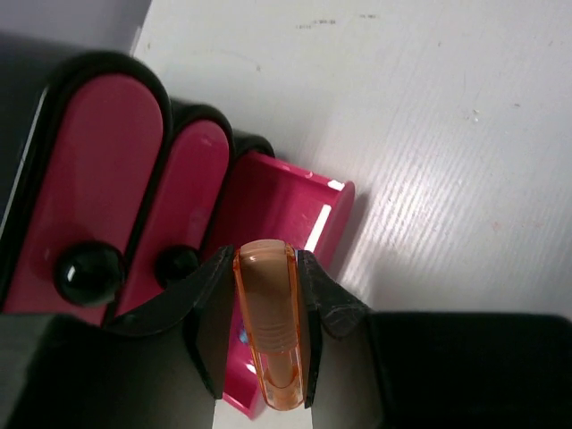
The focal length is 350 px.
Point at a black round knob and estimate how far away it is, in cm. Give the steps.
Location: (90, 268)
Endpoints: (90, 242), (90, 306)
Size in pixels = 306 − 242 = 64 px
True size ≈ 2.8 cm
Distance from the camera = focal length × true size / size in pixels = 350 × 2.8 / 64 = 15.3 cm
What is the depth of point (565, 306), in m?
0.197
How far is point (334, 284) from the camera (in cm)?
10.1
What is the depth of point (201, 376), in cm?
8.3
